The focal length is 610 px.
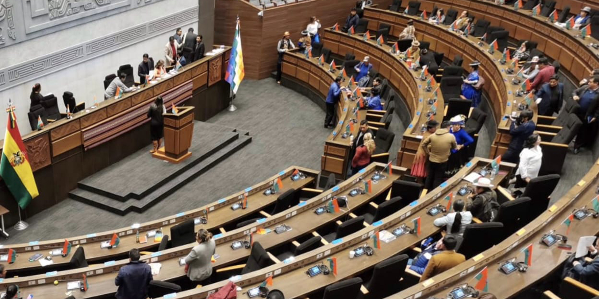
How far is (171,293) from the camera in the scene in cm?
517

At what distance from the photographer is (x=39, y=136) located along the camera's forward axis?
26.4 ft

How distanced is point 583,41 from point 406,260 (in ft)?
23.2

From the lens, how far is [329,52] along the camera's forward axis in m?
13.5

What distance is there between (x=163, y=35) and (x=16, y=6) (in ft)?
12.2

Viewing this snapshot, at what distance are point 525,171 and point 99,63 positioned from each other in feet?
25.3

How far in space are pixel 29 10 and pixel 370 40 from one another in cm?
722

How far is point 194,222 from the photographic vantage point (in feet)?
22.8

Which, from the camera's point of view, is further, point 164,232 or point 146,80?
point 146,80

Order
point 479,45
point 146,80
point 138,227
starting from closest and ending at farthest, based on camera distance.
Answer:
point 138,227 < point 146,80 < point 479,45

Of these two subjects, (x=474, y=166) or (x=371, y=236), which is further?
(x=474, y=166)

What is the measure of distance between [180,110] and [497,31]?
6863 millimetres

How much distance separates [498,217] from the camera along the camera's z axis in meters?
5.76

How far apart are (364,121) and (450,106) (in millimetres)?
1560

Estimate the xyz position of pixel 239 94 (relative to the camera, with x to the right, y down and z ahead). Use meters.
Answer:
(-1.28, -1.18, 12.93)

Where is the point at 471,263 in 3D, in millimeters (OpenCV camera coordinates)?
(1444, 954, 5066)

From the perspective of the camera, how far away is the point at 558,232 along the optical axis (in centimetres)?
550

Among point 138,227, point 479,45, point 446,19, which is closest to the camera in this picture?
point 138,227

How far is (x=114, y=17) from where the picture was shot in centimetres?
1123

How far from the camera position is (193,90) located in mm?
11055

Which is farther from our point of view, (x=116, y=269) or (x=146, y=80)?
(x=146, y=80)

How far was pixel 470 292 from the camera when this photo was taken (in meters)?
4.82

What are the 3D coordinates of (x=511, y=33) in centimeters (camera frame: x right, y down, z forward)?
(460, -251, 1311)
